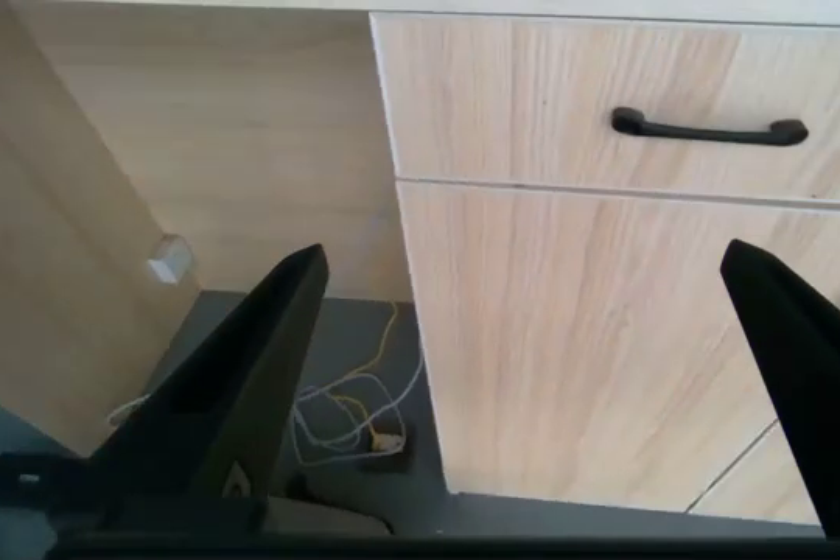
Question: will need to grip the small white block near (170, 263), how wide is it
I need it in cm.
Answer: Approx. 9.8 centimetres

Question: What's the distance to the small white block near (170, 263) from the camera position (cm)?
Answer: Approx. 127.0 centimetres

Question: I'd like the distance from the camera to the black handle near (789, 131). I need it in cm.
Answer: Approx. 34.8 centimetres

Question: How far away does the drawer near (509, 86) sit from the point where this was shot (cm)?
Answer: Approx. 33.5 centimetres

